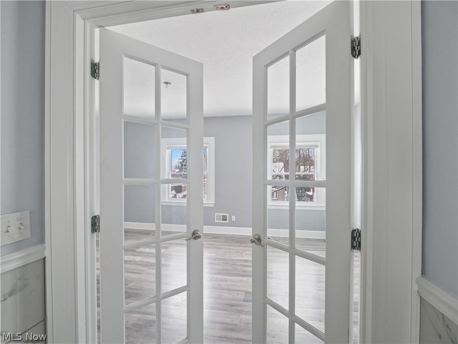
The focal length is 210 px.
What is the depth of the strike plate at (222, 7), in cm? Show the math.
Edge pixels: (214, 8), (230, 7)
Physical span: about 6.8 cm
Span in pixels = sqrt((230 - 214)^2 + (8 - 7)^2) = 16 px
Distance from the camera = focal length * physical span / span in pixels = 210 * 6.8 / 16 = 89.2 cm
